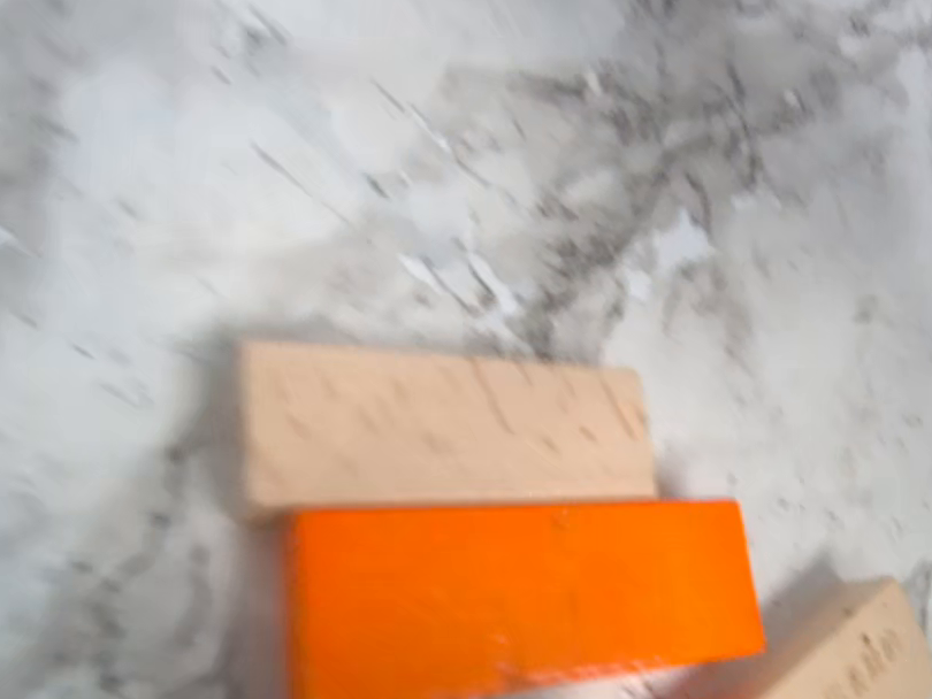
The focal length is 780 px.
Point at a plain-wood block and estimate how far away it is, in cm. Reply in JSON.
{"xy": [440, 430], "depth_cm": 13.5}
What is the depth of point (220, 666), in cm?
12.2
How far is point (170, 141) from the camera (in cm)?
14.0
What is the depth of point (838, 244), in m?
0.23
